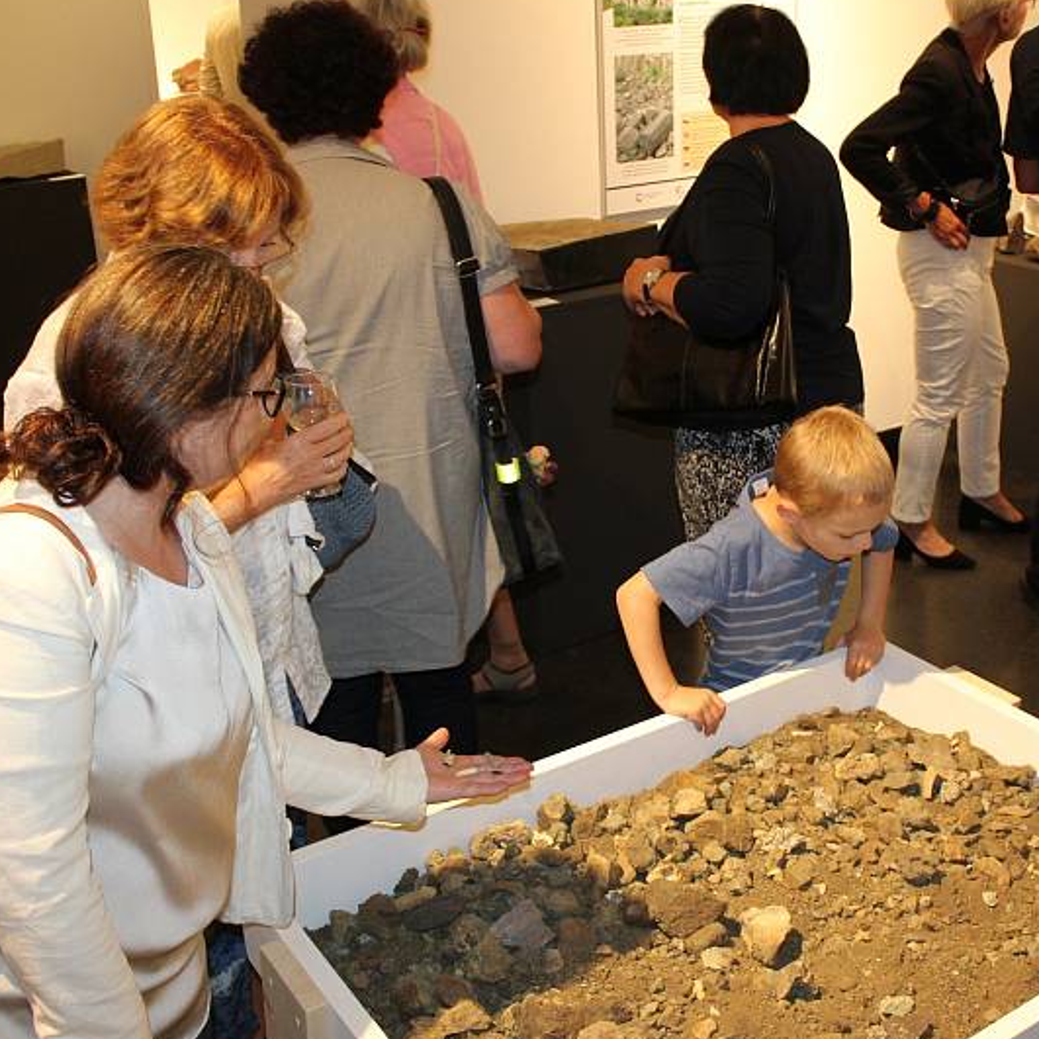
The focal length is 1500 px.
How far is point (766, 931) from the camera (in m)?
2.008
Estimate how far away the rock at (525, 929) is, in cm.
201.2
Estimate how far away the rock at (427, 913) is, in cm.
205.5
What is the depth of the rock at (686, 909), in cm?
207.6
